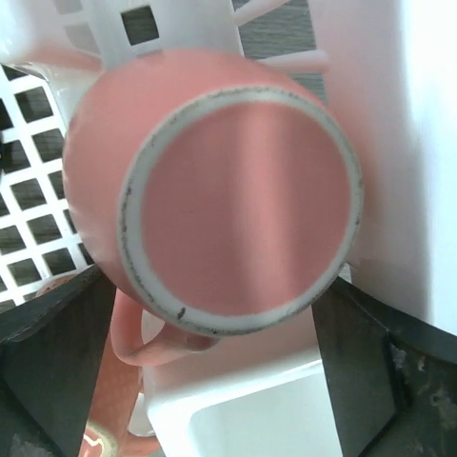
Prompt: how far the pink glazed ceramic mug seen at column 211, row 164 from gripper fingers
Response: 2.6 inches.

